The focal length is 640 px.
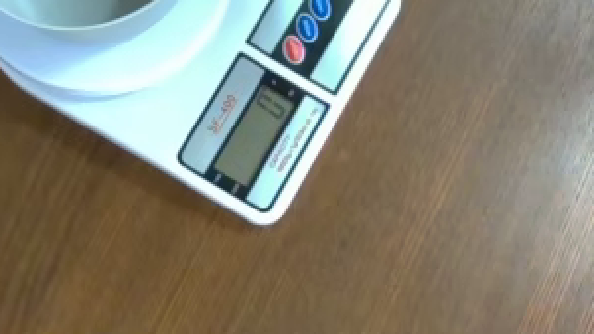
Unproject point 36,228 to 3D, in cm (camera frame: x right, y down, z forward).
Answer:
(-14.2, 3.3, 33.3)

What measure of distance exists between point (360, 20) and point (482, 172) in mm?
106

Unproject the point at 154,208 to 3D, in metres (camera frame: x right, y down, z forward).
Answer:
(-0.078, 0.022, 0.341)

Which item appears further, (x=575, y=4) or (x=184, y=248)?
(x=575, y=4)

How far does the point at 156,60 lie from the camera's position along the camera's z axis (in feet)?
1.055

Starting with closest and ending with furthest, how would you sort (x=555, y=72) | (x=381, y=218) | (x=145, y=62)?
(x=145, y=62) < (x=381, y=218) < (x=555, y=72)

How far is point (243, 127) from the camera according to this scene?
0.336 metres

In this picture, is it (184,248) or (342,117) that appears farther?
(342,117)

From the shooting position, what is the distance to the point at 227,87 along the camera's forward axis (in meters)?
0.337

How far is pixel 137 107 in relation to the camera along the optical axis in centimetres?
32.8

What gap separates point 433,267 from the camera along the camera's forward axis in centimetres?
34.8

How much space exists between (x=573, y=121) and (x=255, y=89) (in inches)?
6.92

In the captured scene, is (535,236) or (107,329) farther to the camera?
(535,236)

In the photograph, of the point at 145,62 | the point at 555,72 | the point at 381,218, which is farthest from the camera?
the point at 555,72

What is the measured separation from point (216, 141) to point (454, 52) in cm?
14.6

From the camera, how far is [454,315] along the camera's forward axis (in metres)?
0.343

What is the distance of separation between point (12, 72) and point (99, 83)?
53mm

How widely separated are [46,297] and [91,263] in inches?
1.17

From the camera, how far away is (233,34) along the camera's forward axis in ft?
1.126

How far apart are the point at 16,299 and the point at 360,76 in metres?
0.219

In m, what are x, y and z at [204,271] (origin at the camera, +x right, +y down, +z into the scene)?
(-0.050, 0.056, 0.336)

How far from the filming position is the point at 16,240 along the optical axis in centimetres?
33.1

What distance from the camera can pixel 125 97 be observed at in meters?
0.328
